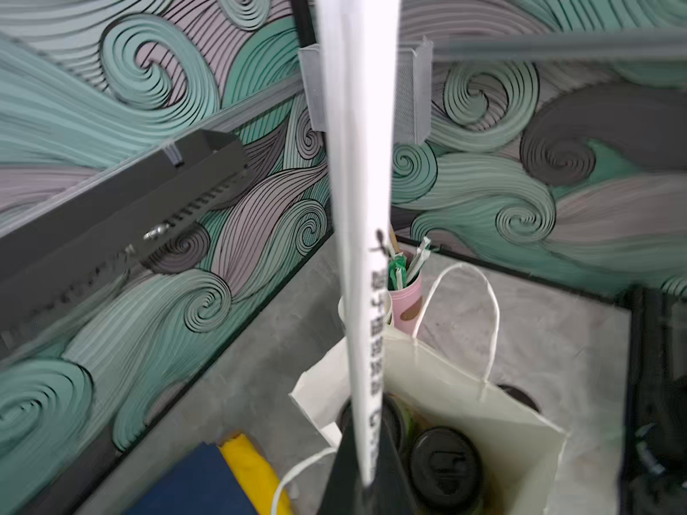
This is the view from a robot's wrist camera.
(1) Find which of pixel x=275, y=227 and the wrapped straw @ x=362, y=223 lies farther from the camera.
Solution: Pixel x=275, y=227 sits farther back.
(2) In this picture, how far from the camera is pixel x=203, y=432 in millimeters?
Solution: Close to 555 mm.
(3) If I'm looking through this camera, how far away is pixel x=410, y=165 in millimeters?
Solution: Around 720 mm.
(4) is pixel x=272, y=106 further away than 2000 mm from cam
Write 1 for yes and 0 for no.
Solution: 0
